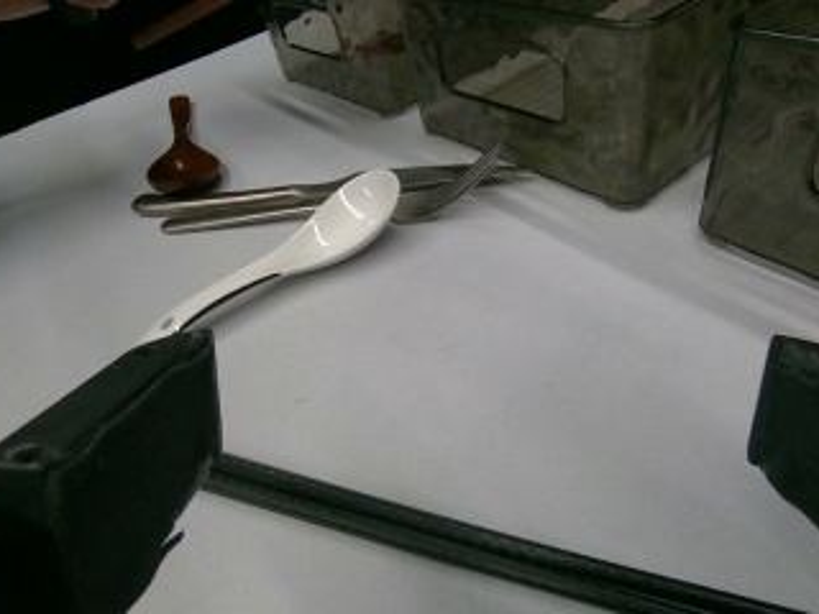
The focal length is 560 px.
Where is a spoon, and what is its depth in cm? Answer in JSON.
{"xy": [354, 213], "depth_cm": 24.7}
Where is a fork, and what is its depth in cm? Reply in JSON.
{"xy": [421, 205], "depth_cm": 26.4}
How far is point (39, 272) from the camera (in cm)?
30.3
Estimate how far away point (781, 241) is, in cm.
18.8
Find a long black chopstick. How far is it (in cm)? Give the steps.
Location: (605, 584)
Opposite edges: (490, 574), (501, 534)
Size in pixels = √((501 − 490)² + (574 − 534)²) = 41 px
True size ≈ 1.0 cm
Distance = focal length × true size / size in pixels = 560 × 1.0 / 41 = 13.7 cm
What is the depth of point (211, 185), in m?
0.336
